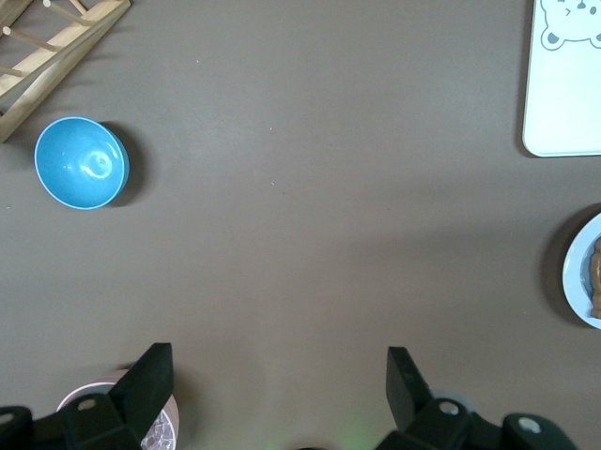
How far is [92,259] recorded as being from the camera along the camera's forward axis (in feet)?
2.000

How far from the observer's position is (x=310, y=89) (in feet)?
1.812

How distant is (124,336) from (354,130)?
1.722ft

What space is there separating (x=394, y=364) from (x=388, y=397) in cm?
2.3

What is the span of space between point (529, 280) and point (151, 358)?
63.9 centimetres

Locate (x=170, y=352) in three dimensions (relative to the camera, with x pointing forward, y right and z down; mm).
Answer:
(153, -56, 52)

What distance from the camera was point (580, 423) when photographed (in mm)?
650

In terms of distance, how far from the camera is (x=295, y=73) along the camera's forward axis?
0.548 meters

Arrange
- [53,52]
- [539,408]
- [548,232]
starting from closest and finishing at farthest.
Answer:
[53,52], [548,232], [539,408]

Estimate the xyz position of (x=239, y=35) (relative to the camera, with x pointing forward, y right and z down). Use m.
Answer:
(0.539, -0.094, -0.289)

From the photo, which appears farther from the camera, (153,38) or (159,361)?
(153,38)

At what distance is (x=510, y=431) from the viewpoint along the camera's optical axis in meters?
0.096

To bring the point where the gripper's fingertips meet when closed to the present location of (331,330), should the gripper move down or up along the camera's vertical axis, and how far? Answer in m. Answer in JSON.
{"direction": "down", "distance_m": 0.112}

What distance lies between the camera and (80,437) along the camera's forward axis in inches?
3.67

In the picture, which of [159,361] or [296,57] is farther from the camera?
[296,57]

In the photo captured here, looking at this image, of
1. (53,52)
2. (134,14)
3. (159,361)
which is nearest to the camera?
(159,361)

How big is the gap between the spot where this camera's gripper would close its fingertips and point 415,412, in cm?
6.9

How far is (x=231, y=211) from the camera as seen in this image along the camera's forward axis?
59.0 centimetres

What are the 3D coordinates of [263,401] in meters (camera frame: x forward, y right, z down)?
(0.654, -0.072, 0.312)

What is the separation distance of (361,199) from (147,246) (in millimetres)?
359

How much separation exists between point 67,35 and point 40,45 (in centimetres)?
4.0

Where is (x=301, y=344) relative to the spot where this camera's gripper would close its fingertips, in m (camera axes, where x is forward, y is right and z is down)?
(0.467, 0.008, 0.139)

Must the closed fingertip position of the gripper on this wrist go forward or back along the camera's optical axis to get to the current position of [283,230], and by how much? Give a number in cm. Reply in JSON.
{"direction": "forward", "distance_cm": 43.0}

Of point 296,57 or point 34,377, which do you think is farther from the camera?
point 34,377

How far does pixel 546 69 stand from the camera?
0.539 meters

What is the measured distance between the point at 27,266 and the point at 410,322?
65.9 cm

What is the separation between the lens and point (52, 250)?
1.996 feet
